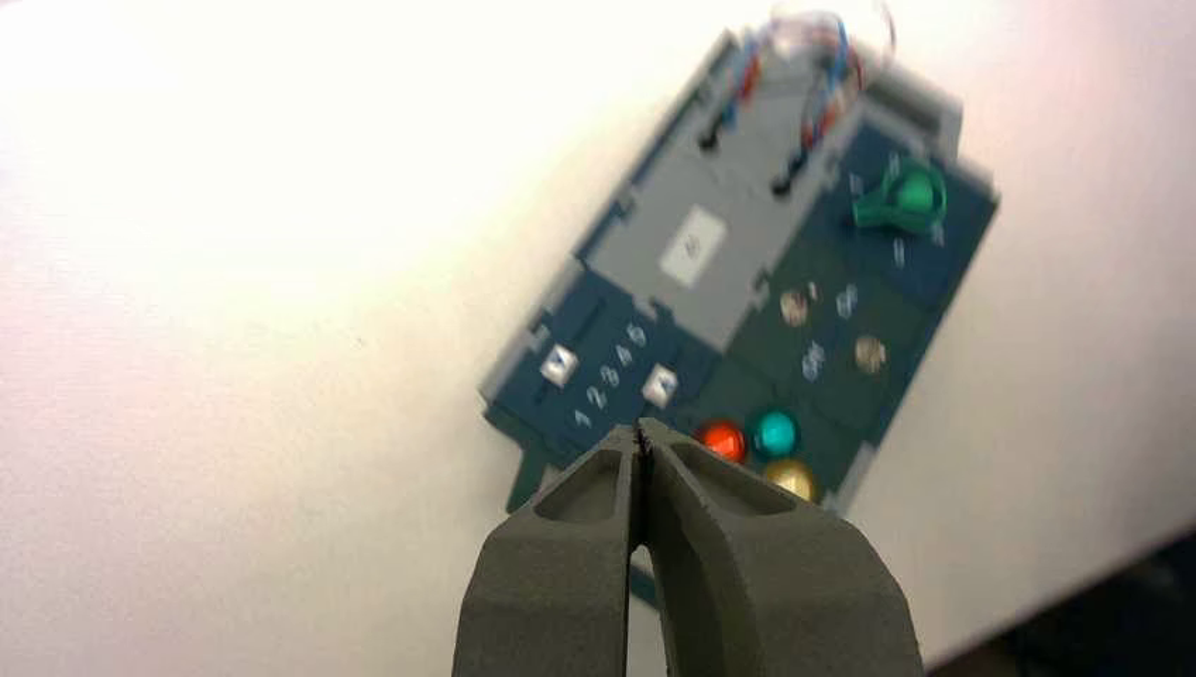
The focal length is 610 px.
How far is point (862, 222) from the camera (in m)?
0.390
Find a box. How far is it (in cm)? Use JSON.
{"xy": [748, 282], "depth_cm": 38.6}
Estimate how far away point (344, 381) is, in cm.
43.6
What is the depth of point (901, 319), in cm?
38.9
